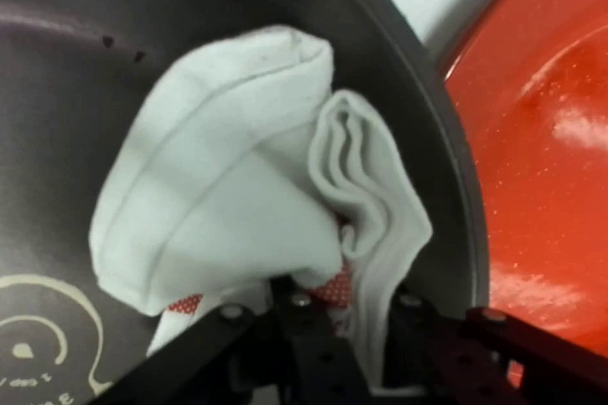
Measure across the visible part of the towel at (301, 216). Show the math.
Physical span: about 9.0 cm
Edge pixels: (119, 154), (415, 256)
Span in pixels = sqrt((415 - 119)^2 + (256 - 154)^2) = 313 px
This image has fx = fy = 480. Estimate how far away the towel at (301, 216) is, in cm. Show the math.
Distance from the camera = focal length * physical span / span in pixels = 480 * 9.0 / 313 = 13.8 cm
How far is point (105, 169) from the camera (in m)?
0.156
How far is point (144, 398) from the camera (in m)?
0.093
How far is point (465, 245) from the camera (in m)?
0.166
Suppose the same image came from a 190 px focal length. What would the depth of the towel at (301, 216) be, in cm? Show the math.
Distance from the camera = focal length * physical span / span in pixels = 190 * 9.0 / 313 = 5.5 cm
